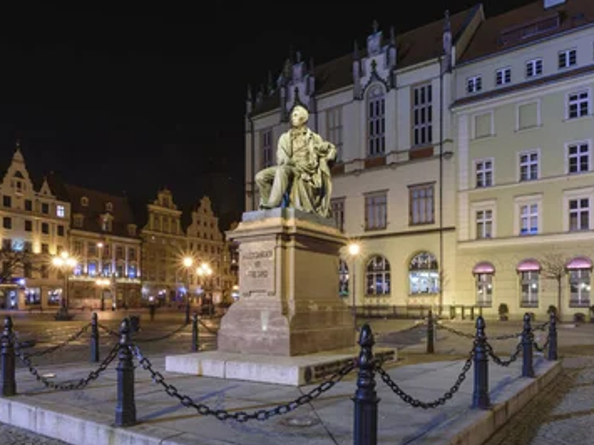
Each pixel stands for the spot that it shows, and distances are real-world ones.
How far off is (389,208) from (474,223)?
662 cm

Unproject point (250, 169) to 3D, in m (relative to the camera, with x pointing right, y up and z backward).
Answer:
(-4.15, 4.71, -48.65)

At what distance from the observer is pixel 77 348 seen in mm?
17222

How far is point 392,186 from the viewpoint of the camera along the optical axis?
132 feet

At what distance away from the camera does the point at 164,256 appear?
7417 centimetres

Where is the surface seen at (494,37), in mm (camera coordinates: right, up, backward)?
(14352, 13379, -38834)

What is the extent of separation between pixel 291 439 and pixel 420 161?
117 ft

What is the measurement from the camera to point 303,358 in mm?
8459

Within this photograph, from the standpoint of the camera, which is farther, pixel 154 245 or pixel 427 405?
pixel 154 245

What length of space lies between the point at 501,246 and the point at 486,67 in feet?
40.9

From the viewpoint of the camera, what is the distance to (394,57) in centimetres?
4088

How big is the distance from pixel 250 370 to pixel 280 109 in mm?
40925

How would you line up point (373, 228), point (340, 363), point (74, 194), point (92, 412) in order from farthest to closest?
1. point (74, 194)
2. point (373, 228)
3. point (340, 363)
4. point (92, 412)

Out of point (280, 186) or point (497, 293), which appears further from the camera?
point (497, 293)

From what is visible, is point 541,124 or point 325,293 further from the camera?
point 541,124

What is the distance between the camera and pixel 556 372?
1044 cm

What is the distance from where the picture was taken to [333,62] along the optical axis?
163 ft

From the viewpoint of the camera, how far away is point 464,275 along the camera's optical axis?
35862 mm

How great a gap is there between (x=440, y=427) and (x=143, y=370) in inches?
240

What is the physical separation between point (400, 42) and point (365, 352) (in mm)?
43707

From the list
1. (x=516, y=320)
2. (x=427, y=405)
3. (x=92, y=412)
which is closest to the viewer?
(x=427, y=405)

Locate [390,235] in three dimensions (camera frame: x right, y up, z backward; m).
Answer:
(7.02, -0.96, -39.79)

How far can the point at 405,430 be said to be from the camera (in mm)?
5357
